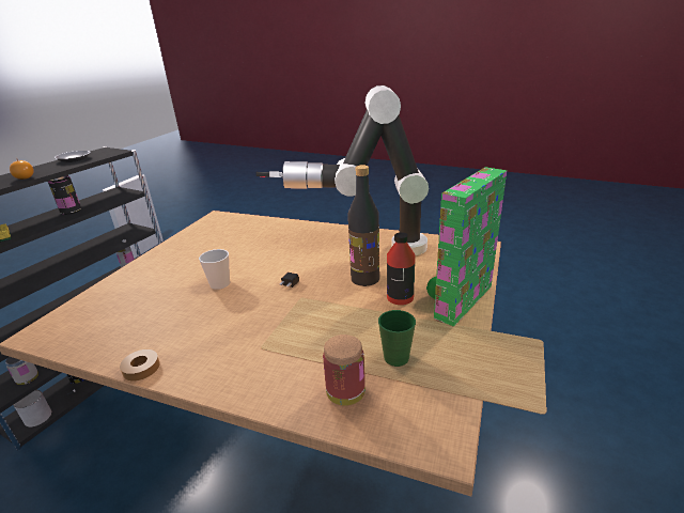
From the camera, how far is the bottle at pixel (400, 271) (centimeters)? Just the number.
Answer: 96.7
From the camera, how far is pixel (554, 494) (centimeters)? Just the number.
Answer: 124.0
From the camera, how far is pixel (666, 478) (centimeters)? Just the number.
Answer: 126.5
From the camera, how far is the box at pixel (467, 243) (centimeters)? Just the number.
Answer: 85.3
